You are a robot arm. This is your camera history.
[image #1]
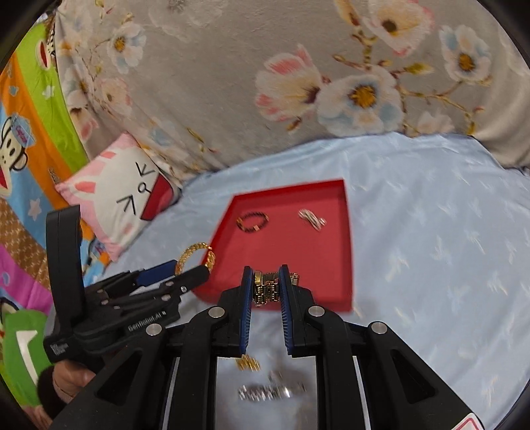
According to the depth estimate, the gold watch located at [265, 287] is 11.5 centimetres from the camera.
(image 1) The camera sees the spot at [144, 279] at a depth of 19.3 centimetres.
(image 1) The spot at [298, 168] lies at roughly 48.6 centimetres from the camera.
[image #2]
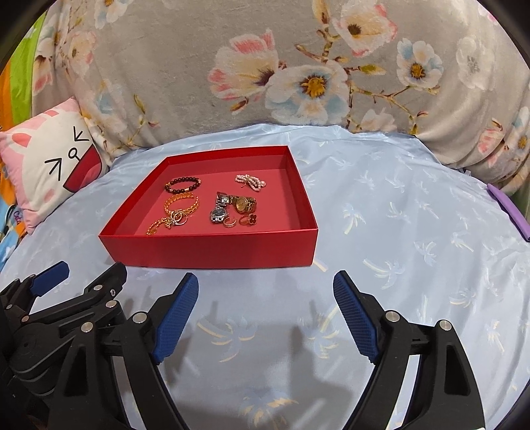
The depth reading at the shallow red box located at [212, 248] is 18.7 centimetres.
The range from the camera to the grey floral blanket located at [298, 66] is 38.4 centimetres.
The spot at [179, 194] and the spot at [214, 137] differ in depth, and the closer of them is the spot at [179, 194].
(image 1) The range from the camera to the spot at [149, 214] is 61.9 centimetres.
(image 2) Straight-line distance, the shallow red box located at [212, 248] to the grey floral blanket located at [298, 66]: 46.3 centimetres.
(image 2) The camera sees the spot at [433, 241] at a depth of 22.0 centimetres.
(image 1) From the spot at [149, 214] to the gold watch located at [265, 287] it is 64.5 centimetres.
